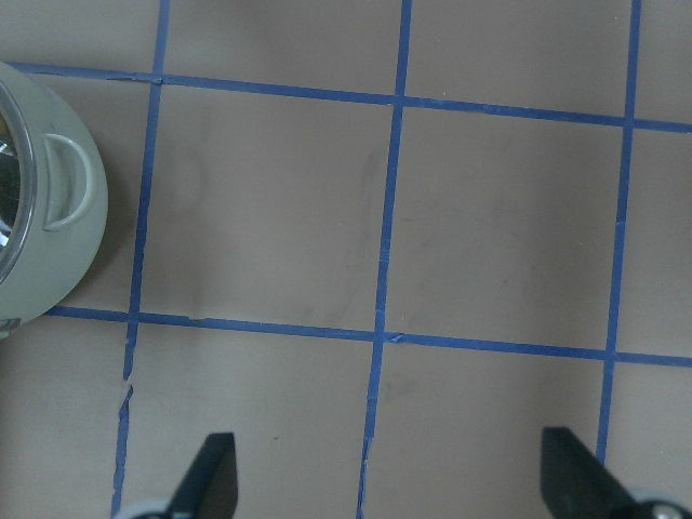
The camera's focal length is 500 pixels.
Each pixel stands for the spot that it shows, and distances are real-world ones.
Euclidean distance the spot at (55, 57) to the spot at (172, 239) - 0.214 m
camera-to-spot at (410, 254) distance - 0.507 m
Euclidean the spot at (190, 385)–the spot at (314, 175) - 0.245 m
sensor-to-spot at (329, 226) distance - 0.505 m
